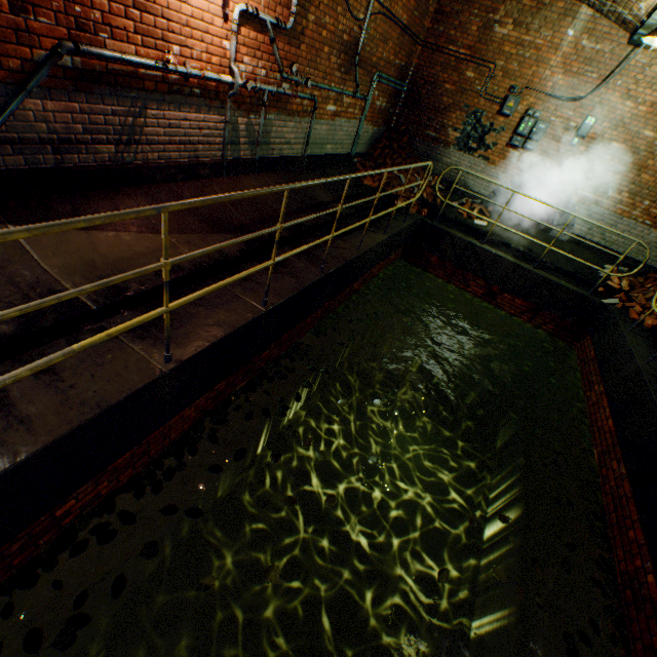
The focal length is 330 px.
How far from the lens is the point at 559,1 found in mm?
7105

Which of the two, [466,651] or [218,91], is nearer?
[218,91]

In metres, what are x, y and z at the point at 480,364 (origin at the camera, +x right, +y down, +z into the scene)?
(4.25, 1.02, 9.16)

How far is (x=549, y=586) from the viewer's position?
4.48 meters

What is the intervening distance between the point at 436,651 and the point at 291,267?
6.60 metres

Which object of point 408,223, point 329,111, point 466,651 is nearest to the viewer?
point 466,651

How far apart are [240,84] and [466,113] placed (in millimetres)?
6881

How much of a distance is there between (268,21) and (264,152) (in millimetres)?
1723

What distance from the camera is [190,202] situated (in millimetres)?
2049

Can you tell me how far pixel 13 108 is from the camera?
2.73m

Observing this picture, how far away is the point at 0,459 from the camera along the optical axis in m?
1.86

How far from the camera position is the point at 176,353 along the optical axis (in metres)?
2.79

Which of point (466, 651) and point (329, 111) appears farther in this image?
point (329, 111)

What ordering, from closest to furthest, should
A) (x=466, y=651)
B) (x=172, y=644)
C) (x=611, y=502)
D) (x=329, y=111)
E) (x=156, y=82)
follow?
1. (x=156, y=82)
2. (x=611, y=502)
3. (x=172, y=644)
4. (x=466, y=651)
5. (x=329, y=111)

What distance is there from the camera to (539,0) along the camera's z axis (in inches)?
285

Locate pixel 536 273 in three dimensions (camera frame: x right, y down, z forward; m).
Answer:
(4.74, -1.25, 7.49)

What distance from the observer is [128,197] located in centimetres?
379

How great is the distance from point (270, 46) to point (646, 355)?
773 cm

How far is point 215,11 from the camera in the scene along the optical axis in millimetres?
3797

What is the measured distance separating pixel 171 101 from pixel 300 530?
741 cm

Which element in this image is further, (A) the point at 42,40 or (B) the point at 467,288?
(B) the point at 467,288

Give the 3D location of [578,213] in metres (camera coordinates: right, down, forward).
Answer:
(6.44, -2.98, 8.47)

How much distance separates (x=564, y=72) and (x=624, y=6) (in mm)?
1520
